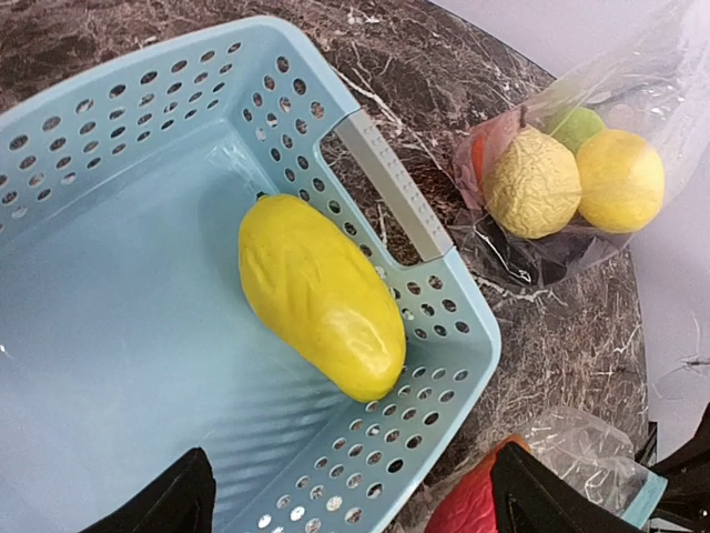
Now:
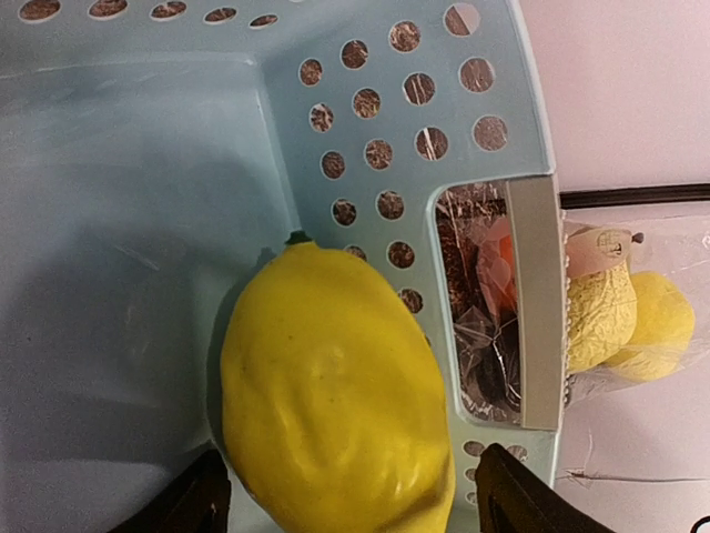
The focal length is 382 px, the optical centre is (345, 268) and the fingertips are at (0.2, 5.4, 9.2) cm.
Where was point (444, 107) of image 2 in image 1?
[296, 107]
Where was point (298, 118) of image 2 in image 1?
[253, 138]
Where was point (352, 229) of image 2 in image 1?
[296, 181]
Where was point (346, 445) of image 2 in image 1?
[280, 274]
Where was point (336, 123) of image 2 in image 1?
[267, 134]
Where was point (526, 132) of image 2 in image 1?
[328, 102]
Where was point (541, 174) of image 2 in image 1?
[343, 118]
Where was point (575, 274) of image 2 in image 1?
[496, 155]
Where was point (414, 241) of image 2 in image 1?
[319, 175]
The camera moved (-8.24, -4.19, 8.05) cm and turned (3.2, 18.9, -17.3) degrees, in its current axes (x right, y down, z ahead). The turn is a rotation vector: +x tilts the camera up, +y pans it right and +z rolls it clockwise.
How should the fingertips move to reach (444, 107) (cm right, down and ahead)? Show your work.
Same point in image 1: (296, 107)
Lens distortion: large, but it mostly cancels out here
Corrected for the turn = (296, 107) rotated by (-3.2, -18.9, 17.3) degrees = (215, 93)
Shift in x = 215 - 444 = -229 px
Pixels from centre = 215 - 345 = -130 px
Depth = (focal length * move right - pixels from centre * move ahead) / shift = (382 * (-8.24) - (-130) * 8.05) / (-229) = (-3147.68 - (-1046.5)) / (-229) = -2101.18 / (-229) = 9.2 cm
Right of the camera: about 2.6 cm
Down from the camera: about -4.2 cm
Offset = (right, down, depth) - fingertips = (2.6, -4.2, 9.2) - (0.2, 5.4, 9.2) = (2.4, -9.6, 0.0) cm
Between the fingers? no
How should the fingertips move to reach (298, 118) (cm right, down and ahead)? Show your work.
Same point in image 1: (253, 138)
Lens distortion: small
Corrected for the turn = (253, 138) rotated by (-3.2, -18.9, 17.3) degrees = (156, 103)
Shift in x = 156 - 298 = -142 px
Pixels from centre = 156 - 345 = -189 px
Depth = (focal length * move right - pixels from centre * move ahead) / shift = (382 * (-8.24) - (-189) * 8.05) / (-142) = (-3147.68 - (-1521.45)) / (-142) = -1626.23 / (-142) = 11.5 cm
Right of the camera: about -1.5 cm
Down from the camera: about -4.8 cm
Offset = (right, down, depth) - fingertips = (-1.5, -4.8, 11.5) - (0.2, 5.4, 9.2) = (-1.7, -10.2, 2.3) cm
Between the fingers? no
